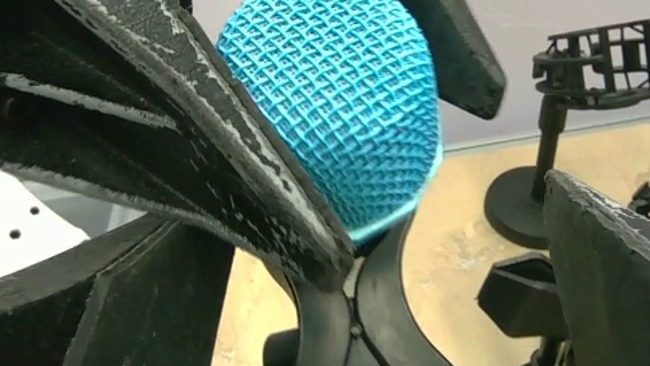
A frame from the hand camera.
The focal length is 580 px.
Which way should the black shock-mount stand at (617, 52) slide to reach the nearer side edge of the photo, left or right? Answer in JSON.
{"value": "right"}
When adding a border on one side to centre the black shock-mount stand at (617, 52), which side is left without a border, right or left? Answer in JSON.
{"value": "left"}
